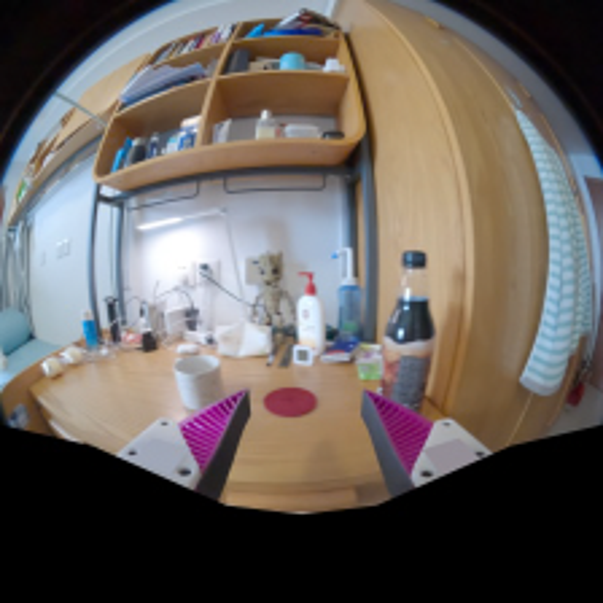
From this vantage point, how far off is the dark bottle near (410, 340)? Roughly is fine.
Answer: 9 in
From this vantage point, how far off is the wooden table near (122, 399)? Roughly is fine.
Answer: 12 in
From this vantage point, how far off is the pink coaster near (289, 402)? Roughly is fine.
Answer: 14 in
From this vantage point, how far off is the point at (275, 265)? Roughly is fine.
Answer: 24 in
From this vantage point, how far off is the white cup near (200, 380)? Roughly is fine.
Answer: 13 in
